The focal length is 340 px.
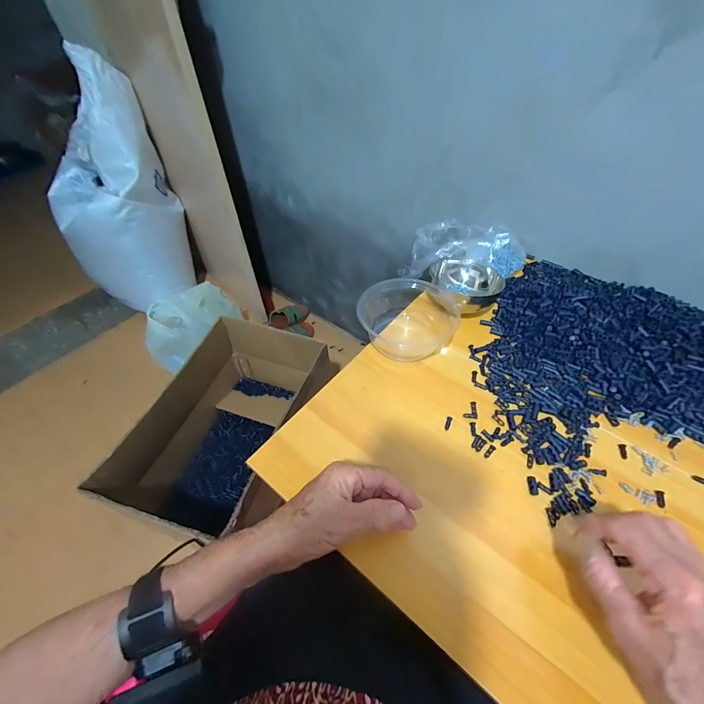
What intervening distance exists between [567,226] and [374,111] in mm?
426

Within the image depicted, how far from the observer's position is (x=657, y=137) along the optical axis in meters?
0.512

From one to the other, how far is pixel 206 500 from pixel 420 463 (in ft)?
2.138

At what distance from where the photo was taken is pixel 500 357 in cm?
47.0

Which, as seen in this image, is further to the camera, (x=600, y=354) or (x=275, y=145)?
(x=275, y=145)

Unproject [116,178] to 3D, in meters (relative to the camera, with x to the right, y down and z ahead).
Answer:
(-0.651, -0.480, 0.924)

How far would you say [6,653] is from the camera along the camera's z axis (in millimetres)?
226

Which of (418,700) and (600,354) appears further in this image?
(600,354)

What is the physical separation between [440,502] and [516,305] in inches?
13.04

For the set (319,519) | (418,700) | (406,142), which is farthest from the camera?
(406,142)

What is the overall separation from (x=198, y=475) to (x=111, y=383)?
706mm

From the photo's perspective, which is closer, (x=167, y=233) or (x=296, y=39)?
(x=296, y=39)

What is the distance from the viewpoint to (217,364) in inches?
33.70

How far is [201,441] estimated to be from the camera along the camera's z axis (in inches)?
35.39

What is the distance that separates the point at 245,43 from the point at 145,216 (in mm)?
548

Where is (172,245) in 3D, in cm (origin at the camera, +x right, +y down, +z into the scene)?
(-63.3, -37.5, 118.2)

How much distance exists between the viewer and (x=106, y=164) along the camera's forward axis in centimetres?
90.3

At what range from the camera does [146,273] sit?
46.07 inches

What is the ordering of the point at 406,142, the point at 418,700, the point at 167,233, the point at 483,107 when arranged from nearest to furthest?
the point at 418,700 < the point at 483,107 < the point at 406,142 < the point at 167,233

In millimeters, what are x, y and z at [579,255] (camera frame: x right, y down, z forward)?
(423, -178, 622)

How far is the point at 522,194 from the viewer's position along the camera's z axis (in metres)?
0.619

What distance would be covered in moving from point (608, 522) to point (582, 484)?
112 mm

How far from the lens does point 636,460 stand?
0.377 metres
